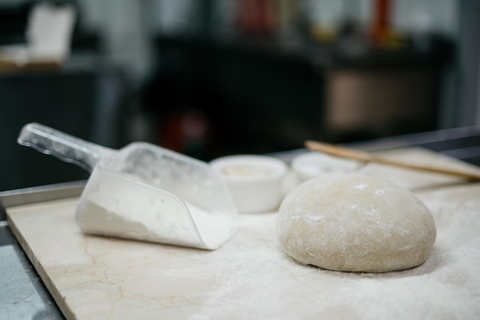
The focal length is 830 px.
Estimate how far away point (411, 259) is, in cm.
92.7
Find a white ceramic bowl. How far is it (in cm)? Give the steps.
Location: (253, 181)
Edges: (215, 159), (282, 198)
Size in the image = √((282 − 215)² + (198 − 159)²) = 78 px
Real size ≈ 10.3 cm
Depth = focal length × real size / size in the image = 830 × 10.3 / 78 = 109.6 cm
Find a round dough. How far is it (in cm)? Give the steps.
Location: (356, 225)
Edges: (279, 217), (435, 232)
Size in the image = √((435 − 279)² + (232 − 217)²) = 157 px
Real size ≈ 17.7 cm
Depth = focal length × real size / size in the image = 830 × 17.7 / 157 = 93.6 cm
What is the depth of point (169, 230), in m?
0.985
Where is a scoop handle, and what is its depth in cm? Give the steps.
Location: (63, 146)
Edges: (20, 132), (112, 153)
Size in the image = √((112 − 20)² + (153 − 132)²) = 94 px
Real size ≈ 11.8 cm
Depth = focal length × real size / size in the image = 830 × 11.8 / 94 = 104.2 cm
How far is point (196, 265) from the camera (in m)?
0.949
